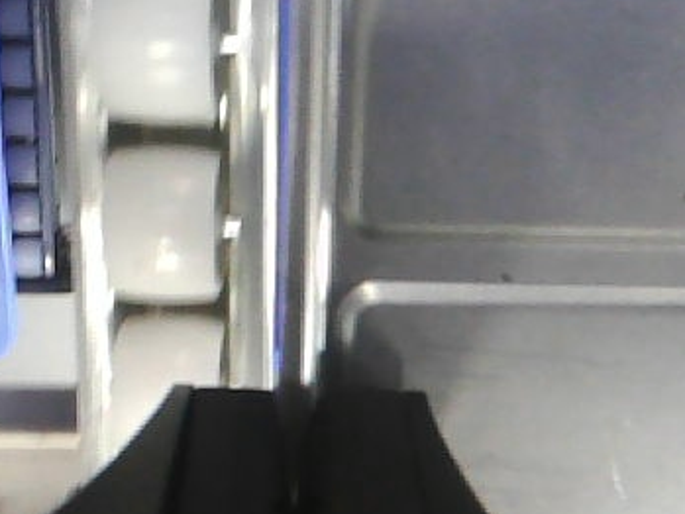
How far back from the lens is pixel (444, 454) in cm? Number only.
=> 10.1
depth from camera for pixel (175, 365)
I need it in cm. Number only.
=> 20.2
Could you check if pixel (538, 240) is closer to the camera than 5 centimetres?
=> no
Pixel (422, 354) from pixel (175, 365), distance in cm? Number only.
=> 8.8
